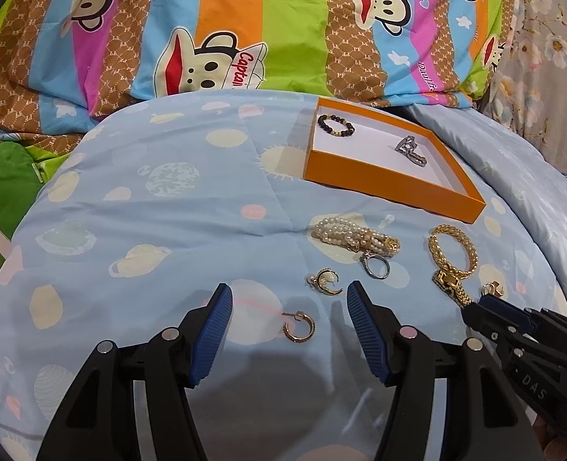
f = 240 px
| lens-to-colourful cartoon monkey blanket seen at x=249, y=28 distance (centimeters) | 34.3 |
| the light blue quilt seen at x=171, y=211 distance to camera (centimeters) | 17.2 |
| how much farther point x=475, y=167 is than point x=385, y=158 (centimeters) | 4.6 |
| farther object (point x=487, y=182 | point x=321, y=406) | point x=487, y=182 |
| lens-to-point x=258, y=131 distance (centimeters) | 28.1 |
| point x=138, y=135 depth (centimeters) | 24.6 |
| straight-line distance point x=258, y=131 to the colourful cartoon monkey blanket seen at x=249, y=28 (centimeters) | 28.1 |
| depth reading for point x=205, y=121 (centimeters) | 28.3 |
